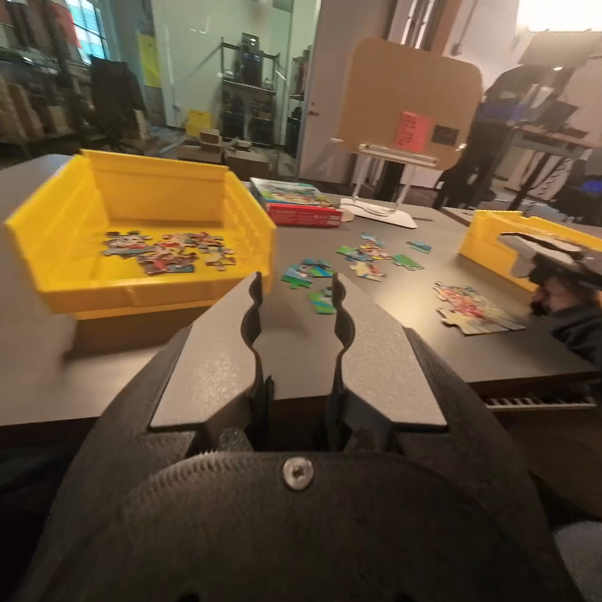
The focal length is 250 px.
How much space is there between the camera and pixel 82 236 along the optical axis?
30.3 centimetres

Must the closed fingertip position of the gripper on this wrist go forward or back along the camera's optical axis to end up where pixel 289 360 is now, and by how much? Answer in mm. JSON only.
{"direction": "forward", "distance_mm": 111}

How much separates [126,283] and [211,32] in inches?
231.89

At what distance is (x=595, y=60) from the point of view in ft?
13.40

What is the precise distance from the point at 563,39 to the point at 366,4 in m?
3.73

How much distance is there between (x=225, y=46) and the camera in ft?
13.39

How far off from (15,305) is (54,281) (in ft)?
0.25

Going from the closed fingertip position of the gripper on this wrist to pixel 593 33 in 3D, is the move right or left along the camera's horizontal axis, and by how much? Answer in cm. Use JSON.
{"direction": "right", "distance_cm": 82.6}

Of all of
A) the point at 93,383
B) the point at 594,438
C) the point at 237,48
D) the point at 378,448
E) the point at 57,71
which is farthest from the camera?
the point at 237,48

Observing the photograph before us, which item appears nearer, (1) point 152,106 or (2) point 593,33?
(2) point 593,33

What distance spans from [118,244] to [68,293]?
183mm

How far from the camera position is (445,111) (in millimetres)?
648

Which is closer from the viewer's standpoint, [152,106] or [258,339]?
[258,339]

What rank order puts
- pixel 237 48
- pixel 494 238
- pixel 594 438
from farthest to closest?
pixel 237 48 → pixel 594 438 → pixel 494 238

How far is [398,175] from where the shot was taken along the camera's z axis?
297.5 cm

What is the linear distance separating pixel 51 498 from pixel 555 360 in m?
0.74

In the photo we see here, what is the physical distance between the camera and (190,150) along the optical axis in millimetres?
2744

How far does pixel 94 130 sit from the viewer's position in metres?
3.35

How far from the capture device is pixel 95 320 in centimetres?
25.9

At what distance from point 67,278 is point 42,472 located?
1.165ft

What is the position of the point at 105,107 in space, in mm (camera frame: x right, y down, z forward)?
(-2165, -2141, 2797)

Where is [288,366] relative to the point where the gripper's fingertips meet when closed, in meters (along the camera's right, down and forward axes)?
(-0.013, 0.082, 0.106)

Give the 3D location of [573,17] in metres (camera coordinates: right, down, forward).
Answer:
(0.768, -0.799, 0.711)

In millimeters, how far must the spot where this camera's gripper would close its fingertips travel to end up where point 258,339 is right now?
148

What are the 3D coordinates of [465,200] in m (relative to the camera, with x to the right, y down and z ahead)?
(1.731, -1.061, 2.658)

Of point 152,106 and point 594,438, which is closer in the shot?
point 594,438

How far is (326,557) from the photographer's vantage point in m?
0.04
